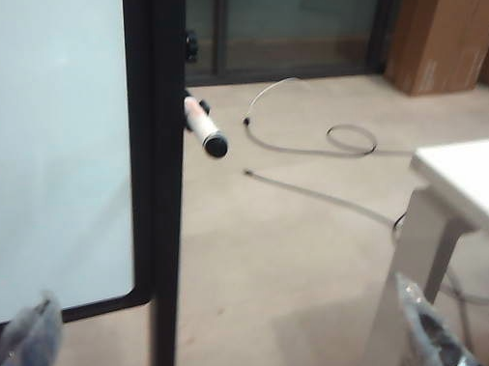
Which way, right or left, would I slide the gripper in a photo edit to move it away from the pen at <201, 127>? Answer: right
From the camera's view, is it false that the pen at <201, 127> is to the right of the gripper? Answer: yes
